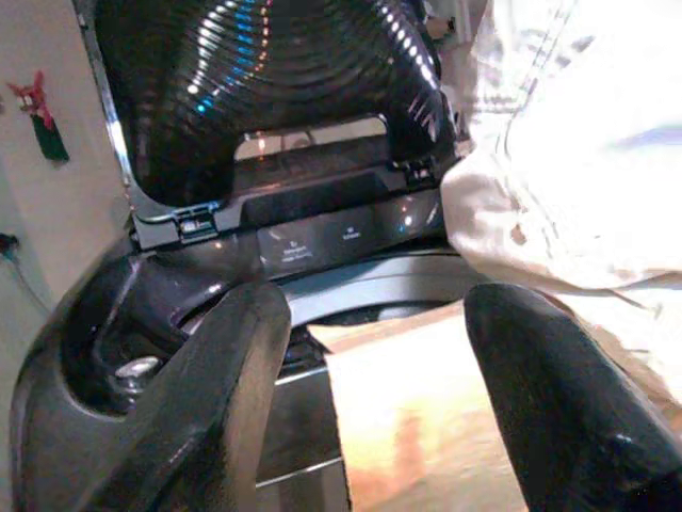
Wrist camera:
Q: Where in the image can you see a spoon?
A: I can't see the spoon here.
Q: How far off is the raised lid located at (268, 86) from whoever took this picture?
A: Roughly 511 millimetres.
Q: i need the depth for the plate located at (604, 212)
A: I can't find the plate in this picture.
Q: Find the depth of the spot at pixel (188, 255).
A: Looks like 549 millimetres.
